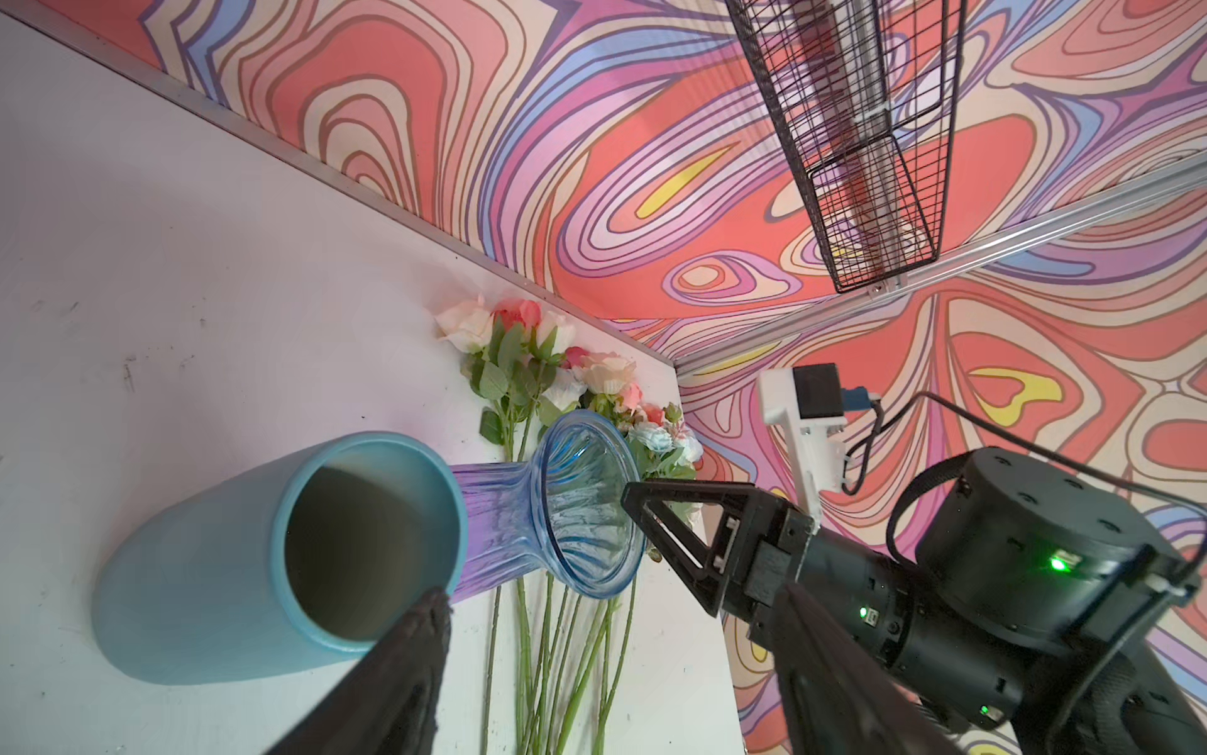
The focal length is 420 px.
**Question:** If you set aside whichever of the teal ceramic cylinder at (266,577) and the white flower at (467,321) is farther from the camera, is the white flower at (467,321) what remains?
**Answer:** no

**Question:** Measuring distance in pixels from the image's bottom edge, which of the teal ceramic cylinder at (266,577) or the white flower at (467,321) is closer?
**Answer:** the teal ceramic cylinder

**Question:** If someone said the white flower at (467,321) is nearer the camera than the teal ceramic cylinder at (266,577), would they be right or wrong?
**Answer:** wrong

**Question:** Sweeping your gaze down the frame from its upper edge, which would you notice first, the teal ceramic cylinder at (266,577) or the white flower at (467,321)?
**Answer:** the white flower

